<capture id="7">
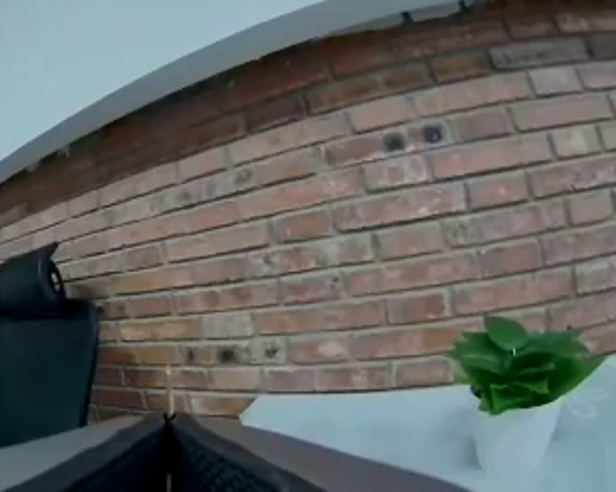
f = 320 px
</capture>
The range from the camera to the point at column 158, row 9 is 20.3 inches.
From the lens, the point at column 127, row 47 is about 20.6 inches away.
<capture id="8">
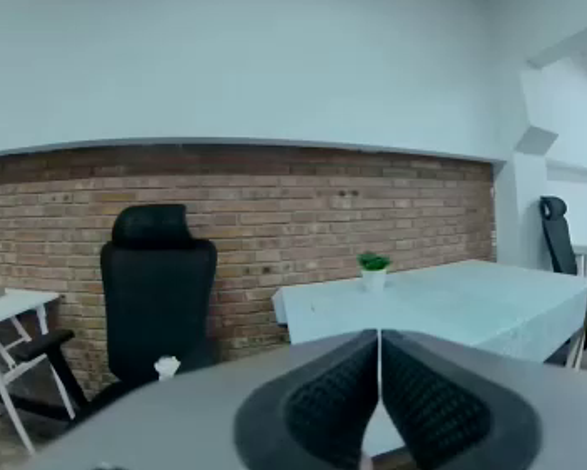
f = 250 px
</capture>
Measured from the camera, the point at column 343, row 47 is 42.4 inches away.
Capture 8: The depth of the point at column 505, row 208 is 50.1 inches.
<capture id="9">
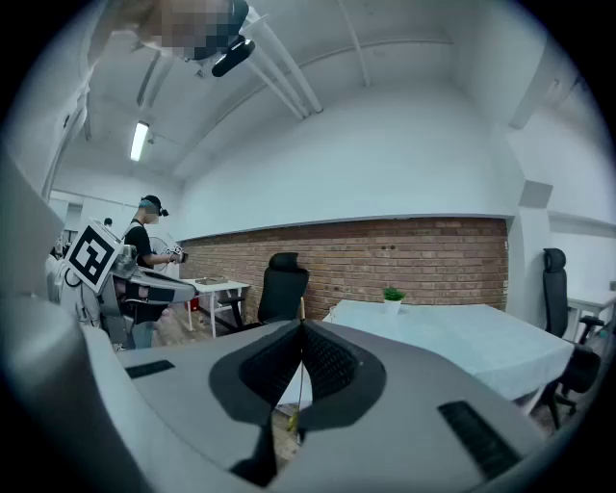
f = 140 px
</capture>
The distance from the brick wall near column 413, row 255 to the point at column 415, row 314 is 17.4 inches.
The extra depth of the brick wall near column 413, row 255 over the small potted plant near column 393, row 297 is 7.8 inches.
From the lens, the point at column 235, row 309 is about 43.8 inches away.
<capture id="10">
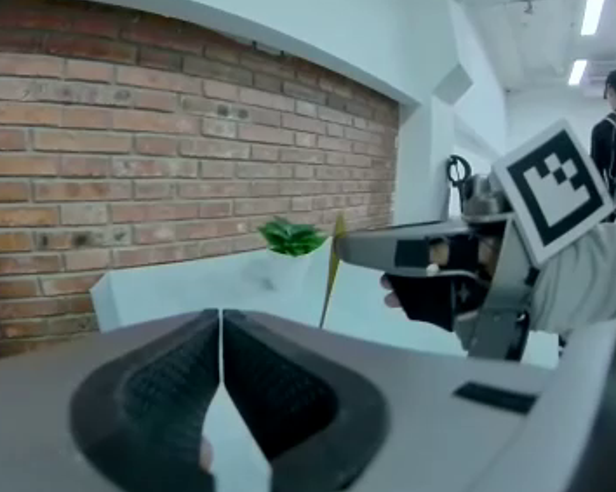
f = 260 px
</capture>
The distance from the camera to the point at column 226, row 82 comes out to 24.8 inches.
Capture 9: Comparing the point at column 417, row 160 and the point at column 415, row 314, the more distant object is the point at column 417, row 160.
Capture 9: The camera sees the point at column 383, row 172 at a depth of 39.4 inches.
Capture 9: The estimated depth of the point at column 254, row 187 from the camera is 64.8 inches.
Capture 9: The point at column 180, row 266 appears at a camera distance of 114.3 inches.
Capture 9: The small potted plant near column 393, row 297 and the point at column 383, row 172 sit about 36.1 inches from each other.
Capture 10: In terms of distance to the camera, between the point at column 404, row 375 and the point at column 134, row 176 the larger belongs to the point at column 134, row 176.
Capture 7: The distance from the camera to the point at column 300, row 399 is 23.9 inches.
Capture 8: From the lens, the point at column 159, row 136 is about 40.6 inches away.
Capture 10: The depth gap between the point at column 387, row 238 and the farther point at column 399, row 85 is 35.8 inches.
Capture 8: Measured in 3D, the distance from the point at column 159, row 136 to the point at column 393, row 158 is 44.9 inches.
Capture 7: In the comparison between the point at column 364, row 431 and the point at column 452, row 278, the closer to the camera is the point at column 364, row 431.
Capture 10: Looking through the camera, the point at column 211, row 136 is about 25.3 inches away.
